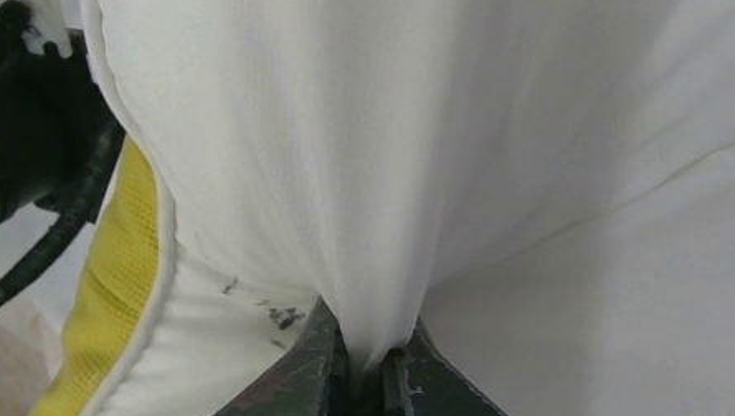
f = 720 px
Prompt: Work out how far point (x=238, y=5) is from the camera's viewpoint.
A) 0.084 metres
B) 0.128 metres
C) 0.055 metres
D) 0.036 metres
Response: B)

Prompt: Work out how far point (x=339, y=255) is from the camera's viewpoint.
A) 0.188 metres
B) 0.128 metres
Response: B)

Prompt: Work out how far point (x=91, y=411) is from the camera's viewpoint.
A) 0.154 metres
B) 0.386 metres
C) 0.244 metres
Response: A)

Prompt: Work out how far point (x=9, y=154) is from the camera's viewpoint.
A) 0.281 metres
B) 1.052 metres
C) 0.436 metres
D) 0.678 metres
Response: A)

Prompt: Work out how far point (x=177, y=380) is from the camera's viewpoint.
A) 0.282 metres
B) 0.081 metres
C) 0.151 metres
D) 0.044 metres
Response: C)

